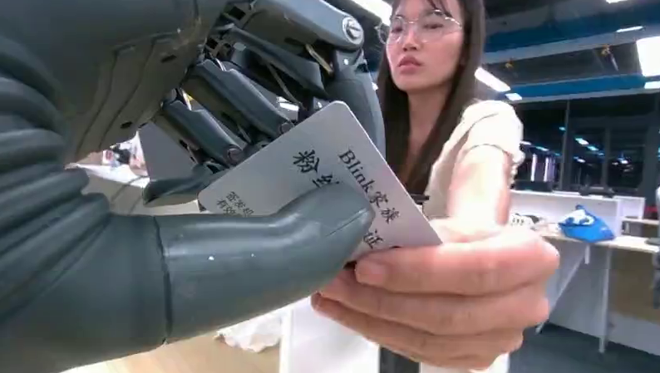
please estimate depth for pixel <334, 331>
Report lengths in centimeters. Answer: 38.2 cm
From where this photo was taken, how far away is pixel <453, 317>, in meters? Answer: 0.133 m
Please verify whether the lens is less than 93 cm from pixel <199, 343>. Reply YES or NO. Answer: YES
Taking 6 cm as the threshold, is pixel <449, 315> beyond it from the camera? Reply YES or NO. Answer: YES
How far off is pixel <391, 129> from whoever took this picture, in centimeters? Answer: 67.9 cm
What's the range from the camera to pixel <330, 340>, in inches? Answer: 14.9 in
